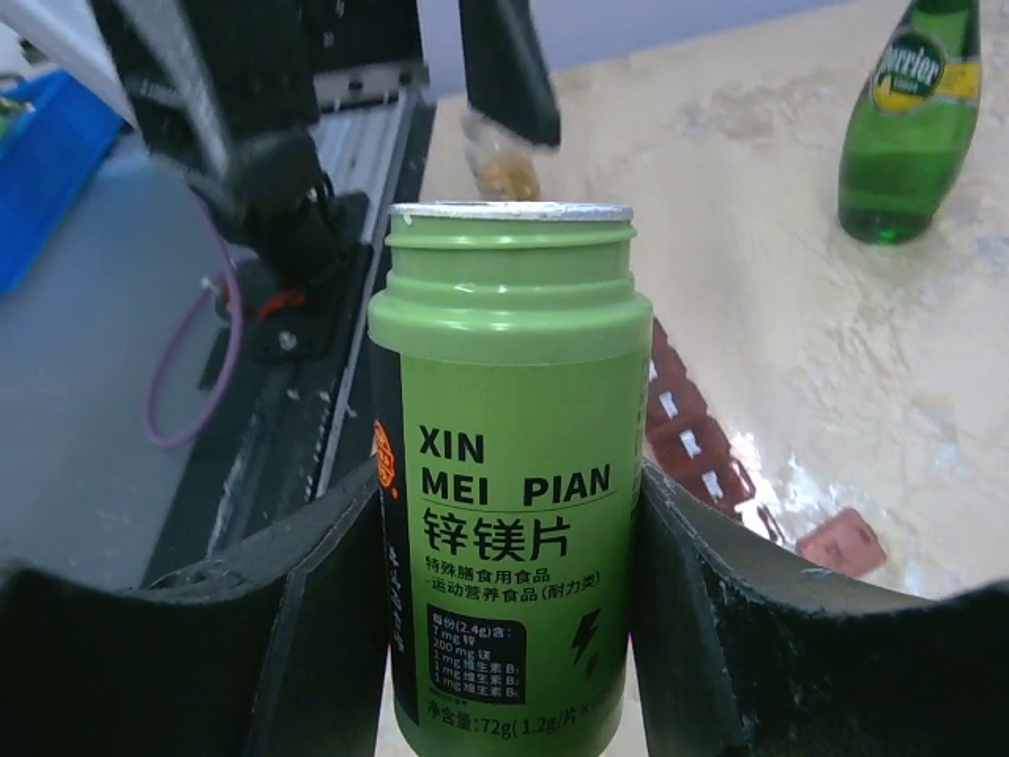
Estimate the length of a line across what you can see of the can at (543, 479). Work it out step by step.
Real size ≈ 4.4 cm
Endpoints: (380, 479), (639, 479)
Apparent size = 639 - 380 = 259 px
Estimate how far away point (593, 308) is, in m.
0.091
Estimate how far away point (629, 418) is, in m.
0.101
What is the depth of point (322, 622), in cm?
8.4
